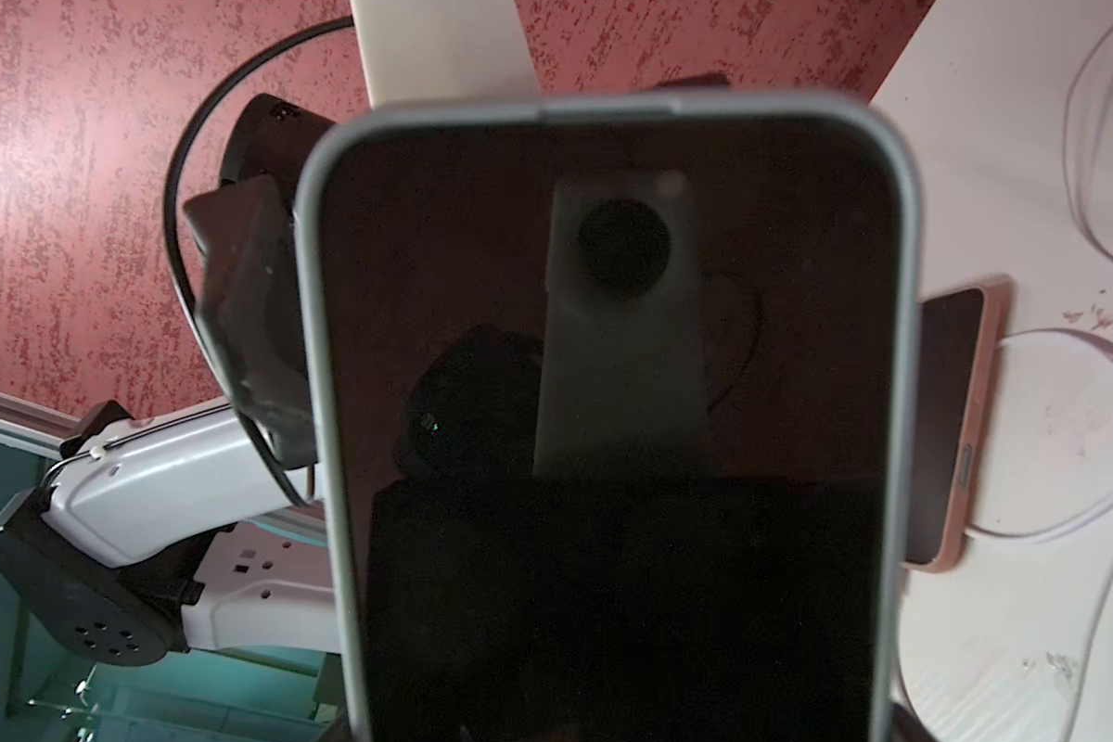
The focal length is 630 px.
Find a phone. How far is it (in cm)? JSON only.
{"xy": [966, 314], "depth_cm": 34.5}
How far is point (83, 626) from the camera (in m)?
0.344
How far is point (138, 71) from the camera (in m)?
0.529
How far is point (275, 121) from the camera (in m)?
0.222
